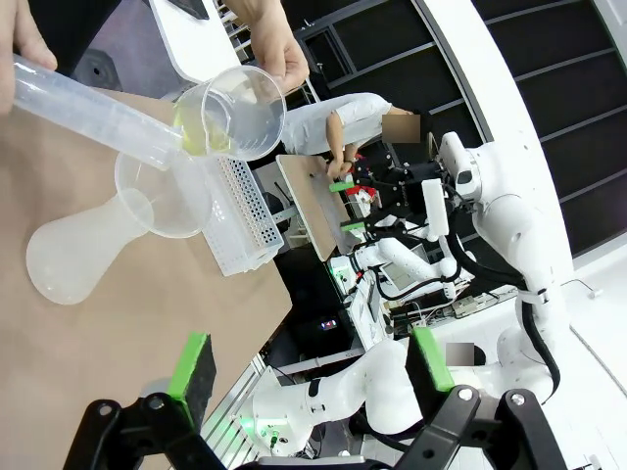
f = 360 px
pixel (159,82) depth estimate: 2460 mm
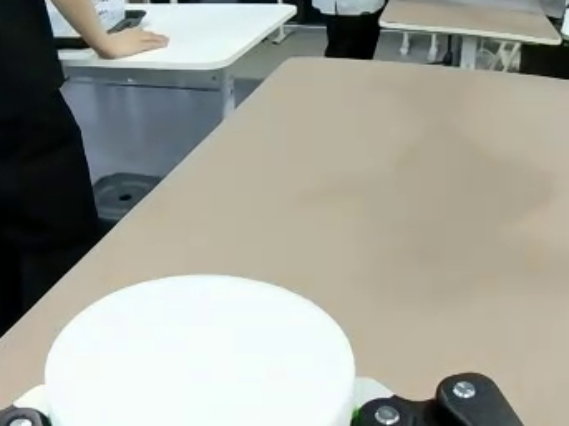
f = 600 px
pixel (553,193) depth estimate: 627 mm
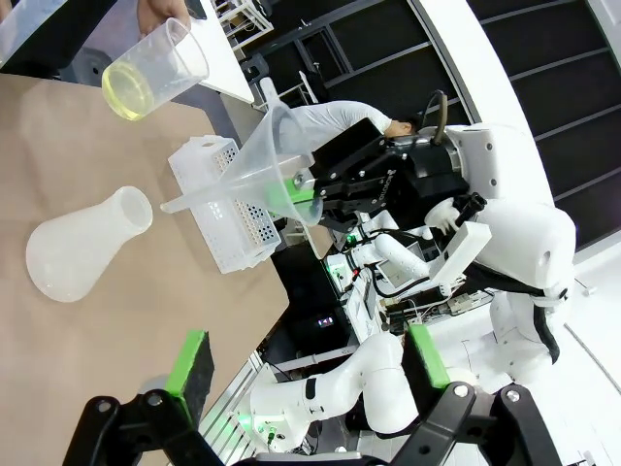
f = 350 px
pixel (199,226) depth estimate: 685 mm
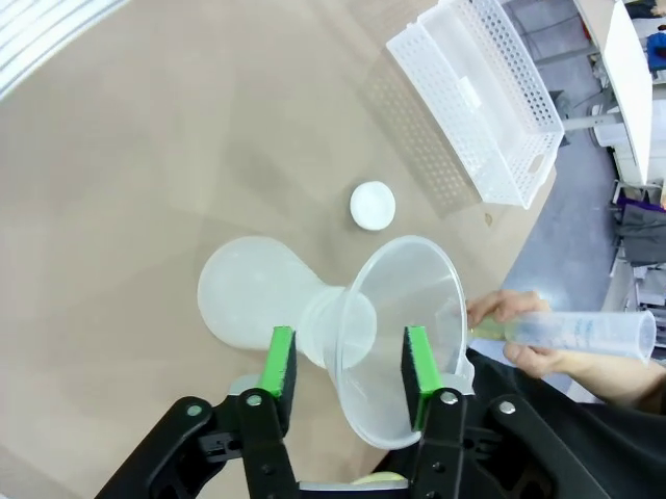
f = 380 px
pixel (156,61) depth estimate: 285 mm
